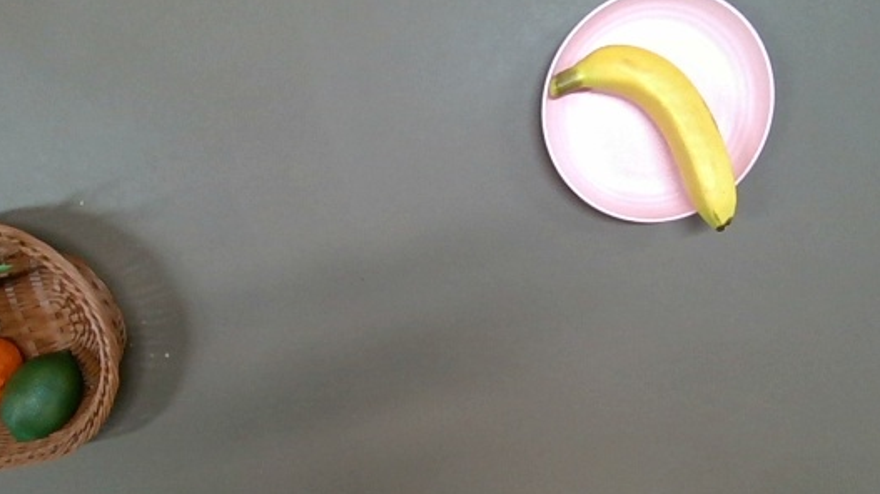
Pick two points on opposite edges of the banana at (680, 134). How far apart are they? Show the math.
Real span ≈ 16.2 cm
Edge pixels: (584, 58), (734, 178)
Apparent span = √((734 − 584)² + (178 − 58)²) = 192 px
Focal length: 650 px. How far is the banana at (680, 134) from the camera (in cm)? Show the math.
Depth = focal length × real span / apparent span = 650 × 16.2 / 192 = 54.8 cm
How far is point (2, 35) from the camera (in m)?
0.599
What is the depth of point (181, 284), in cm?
64.7
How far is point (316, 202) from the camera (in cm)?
62.0
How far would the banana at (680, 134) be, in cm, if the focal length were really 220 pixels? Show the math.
Depth = focal length × real span / apparent span = 220 × 16.2 / 192 = 18.6 cm
